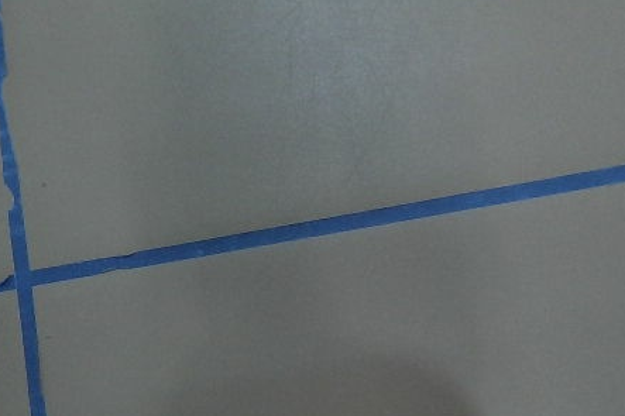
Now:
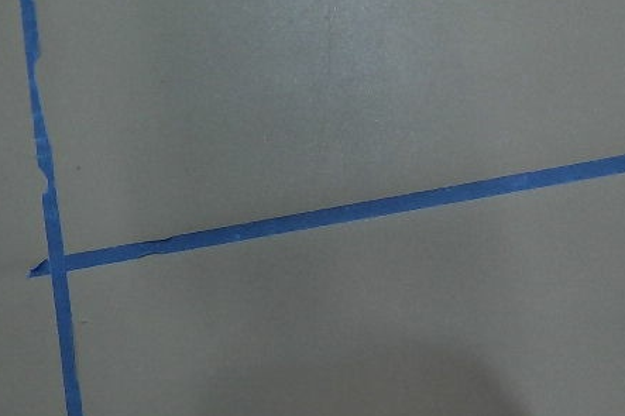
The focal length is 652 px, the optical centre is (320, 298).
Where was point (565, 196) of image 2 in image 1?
[519, 213]
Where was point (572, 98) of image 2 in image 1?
[525, 117]
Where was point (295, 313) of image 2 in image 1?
[256, 328]
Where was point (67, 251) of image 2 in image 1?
[32, 267]
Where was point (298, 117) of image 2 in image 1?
[260, 136]
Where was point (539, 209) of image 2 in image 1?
[494, 226]
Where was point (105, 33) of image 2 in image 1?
[71, 52]
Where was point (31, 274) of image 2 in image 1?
out of view
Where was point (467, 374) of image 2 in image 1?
[424, 387]
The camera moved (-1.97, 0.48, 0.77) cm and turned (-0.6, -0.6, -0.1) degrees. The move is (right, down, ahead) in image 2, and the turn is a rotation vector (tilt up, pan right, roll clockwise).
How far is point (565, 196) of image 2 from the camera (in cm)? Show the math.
In image 1: (519, 213)
Lens distortion: small
With the camera's turn undone = (519, 213) rotated by (0.6, 0.6, 0.1) degrees = (527, 206)
Parallax in x = 527 - 565 = -38 px
Pixels from centre = 527 - 320 = 207 px
Depth = (focal length × move right - pixels from centre × move ahead) / parallax = (652 × (-1.97) - 207 × 0.77) / (-38) = (-1284.44 - 159.39) / (-38) = -1443.83 / (-38) = 38.0 cm
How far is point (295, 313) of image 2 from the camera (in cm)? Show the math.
In image 1: (256, 328)
Lens distortion: small
With the camera's turn undone = (256, 328) rotated by (0.6, 0.6, 0.1) degrees = (263, 321)
Parallax in x = 263 - 295 = -32 px
Pixels from centre = 263 - 320 = -57 px
Depth = (focal length × move right - pixels from centre × move ahead) / parallax = (652 × (-1.97) - (-57) × 0.77) / (-32) = (-1284.44 - (-43.89)) / (-32) = -1240.55 / (-32) = 38.8 cm
